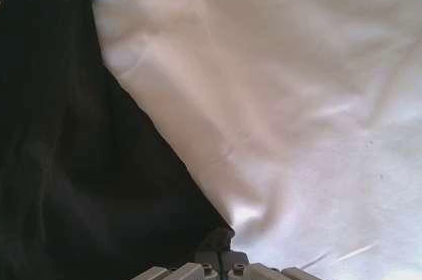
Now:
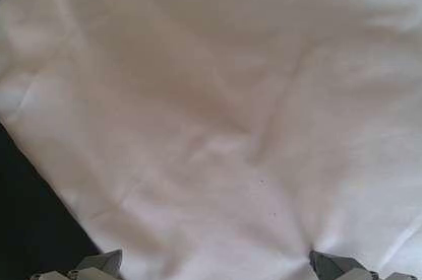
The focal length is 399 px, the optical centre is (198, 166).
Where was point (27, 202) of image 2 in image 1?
[138, 147]
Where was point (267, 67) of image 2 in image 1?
[387, 37]
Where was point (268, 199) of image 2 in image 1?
[377, 162]
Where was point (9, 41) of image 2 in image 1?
[130, 4]
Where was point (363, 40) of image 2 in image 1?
out of view
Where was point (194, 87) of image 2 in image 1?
[310, 52]
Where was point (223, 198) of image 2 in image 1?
[330, 157]
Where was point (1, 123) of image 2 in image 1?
[118, 77]
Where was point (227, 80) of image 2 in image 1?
[344, 47]
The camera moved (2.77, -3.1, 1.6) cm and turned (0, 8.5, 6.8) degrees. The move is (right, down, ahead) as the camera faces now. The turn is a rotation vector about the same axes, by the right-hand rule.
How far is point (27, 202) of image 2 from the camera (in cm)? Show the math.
In image 1: (138, 147)
Lens distortion: small
With the camera's turn undone = (138, 147) rotated by (0, -8.5, -6.8) degrees = (74, 157)
Shift in x = 74 - 27 = 47 px
Pixels from centre = 74 - 198 = -124 px
Depth = (focal length · move right - pixels from centre · move ahead) / shift = (399 · 2.77 - (-124) · 1.6) / 47 = (1105.23 - (-198.4)) / 47 = 1303.63 / 47 = 27.7 cm
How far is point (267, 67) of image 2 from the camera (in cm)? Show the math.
In image 1: (387, 37)
Lens distortion: small
With the camera's turn undone = (387, 37) rotated by (0, -8.5, -6.8) degrees = (304, 27)
Shift in y = 27 - 67 = -40 px
Pixels from centre = 27 - 166 = -139 px
Depth = (focal length · move down - pixels from centre · move ahead) / shift = (399 · (-3.1) - (-139) · 1.6) / (-40) = (-1236.9 - (-222.4)) / (-40) = -1014.5 / (-40) = 25.4 cm
